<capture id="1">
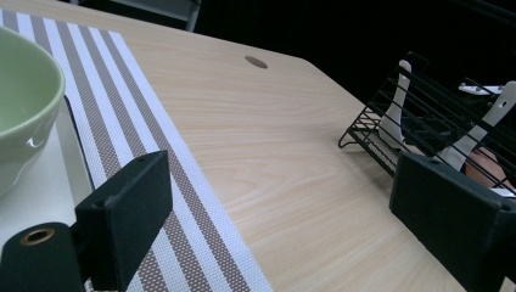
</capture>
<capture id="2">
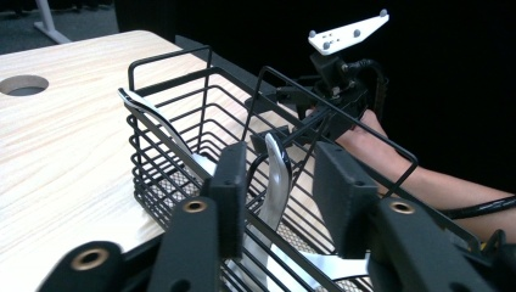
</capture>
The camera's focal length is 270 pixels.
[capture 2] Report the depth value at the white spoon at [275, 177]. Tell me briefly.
10.7 cm or so.
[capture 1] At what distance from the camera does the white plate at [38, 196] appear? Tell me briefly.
15.2 cm or so.
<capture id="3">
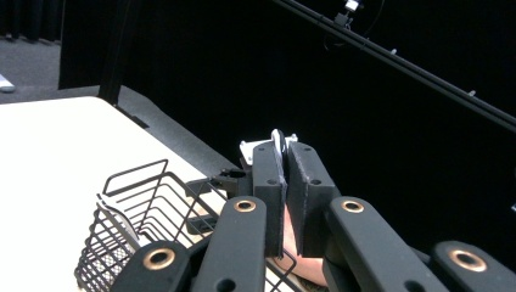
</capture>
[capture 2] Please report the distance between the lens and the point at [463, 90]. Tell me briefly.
Estimated at 94.0 cm.
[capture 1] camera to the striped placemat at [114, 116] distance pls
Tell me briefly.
Estimated at 23.3 cm.
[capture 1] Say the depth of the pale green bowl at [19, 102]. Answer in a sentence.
It's 15.4 cm away.
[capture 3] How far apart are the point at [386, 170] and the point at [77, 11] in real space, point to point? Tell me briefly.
Around 156.3 cm.
